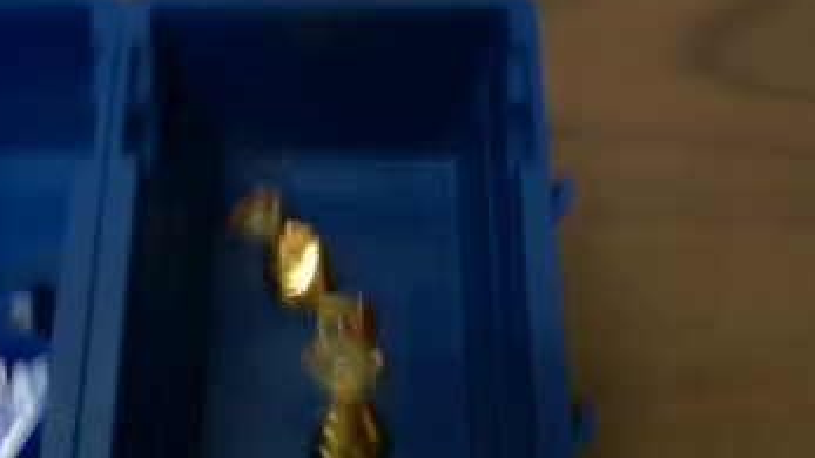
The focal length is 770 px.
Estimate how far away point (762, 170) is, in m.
0.268
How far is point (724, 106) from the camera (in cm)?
27.5
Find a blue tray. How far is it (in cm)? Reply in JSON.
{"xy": [358, 99], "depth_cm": 22.3}
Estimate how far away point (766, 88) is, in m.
0.278
